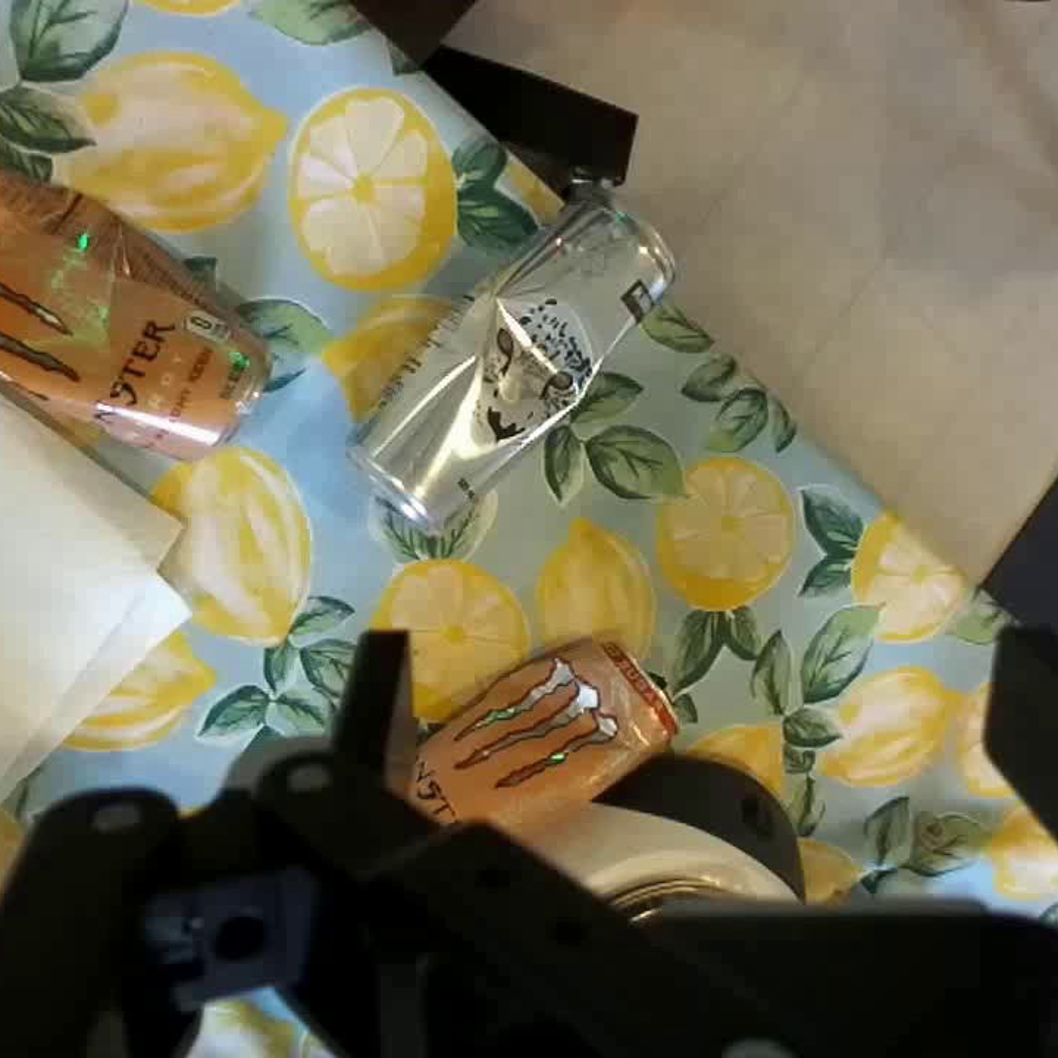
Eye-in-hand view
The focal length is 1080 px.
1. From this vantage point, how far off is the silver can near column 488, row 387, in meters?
Its depth is about 0.431 meters.
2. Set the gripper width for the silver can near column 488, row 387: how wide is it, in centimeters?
I'd say 6.3 centimeters.
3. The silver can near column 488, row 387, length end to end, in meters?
I'd guess 0.153 meters.
